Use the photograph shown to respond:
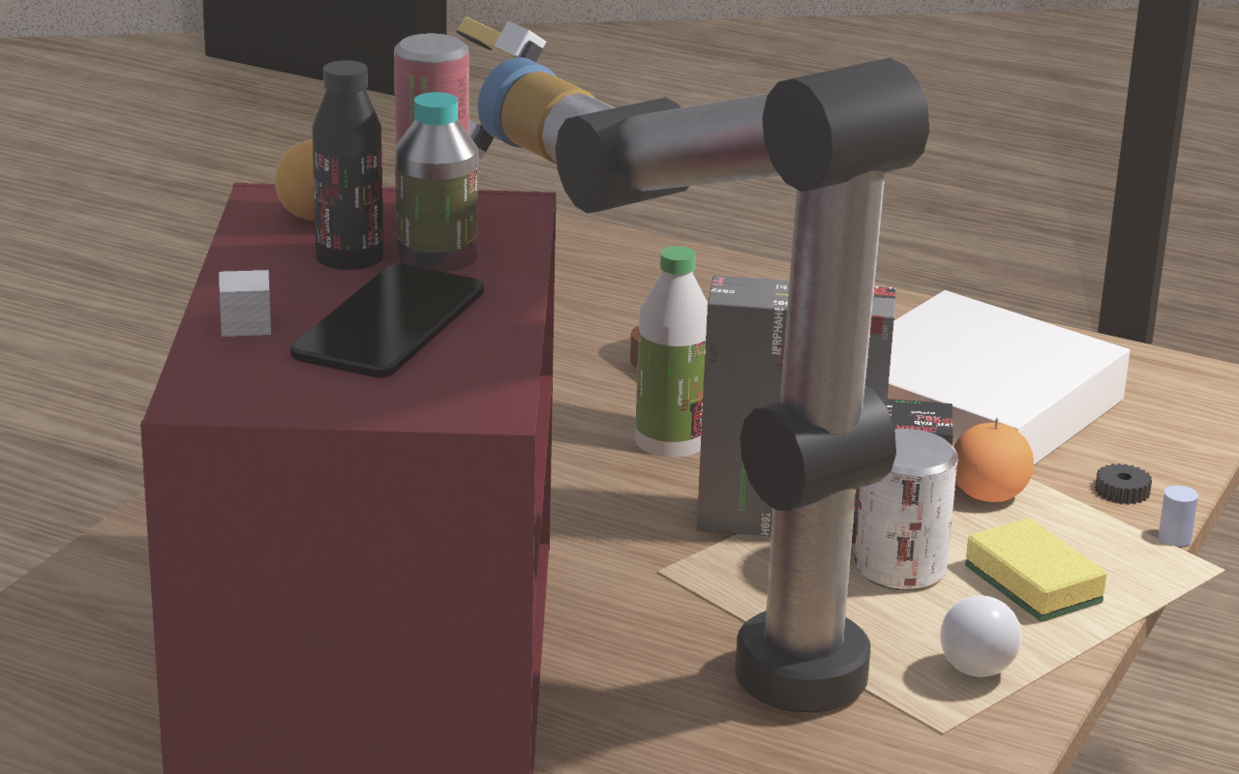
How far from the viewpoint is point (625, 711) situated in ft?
6.029

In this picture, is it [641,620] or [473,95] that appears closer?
[641,620]

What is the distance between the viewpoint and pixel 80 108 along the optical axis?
4785 mm

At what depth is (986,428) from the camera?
2.113m

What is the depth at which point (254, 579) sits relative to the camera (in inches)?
63.14

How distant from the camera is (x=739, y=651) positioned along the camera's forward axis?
6.096 ft

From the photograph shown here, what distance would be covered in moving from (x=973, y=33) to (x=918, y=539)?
350.3 cm

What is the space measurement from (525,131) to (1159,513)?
62.6 centimetres

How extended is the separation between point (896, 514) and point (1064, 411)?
1.014 feet

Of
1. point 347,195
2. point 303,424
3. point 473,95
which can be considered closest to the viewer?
point 303,424

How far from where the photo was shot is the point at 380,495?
62.03 inches

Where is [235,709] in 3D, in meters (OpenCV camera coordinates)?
(-0.251, 0.211, 1.649)

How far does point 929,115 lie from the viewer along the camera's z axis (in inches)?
192.11

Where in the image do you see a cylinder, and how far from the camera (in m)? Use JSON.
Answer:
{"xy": [1178, 516], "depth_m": 2.059}

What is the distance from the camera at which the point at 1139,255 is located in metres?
3.887

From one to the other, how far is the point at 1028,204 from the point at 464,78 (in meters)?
2.825

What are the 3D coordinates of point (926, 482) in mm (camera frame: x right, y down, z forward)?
(237, 74, 1950)

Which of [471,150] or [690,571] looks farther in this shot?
[690,571]

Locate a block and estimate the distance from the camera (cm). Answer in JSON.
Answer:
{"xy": [245, 303], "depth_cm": 166.0}
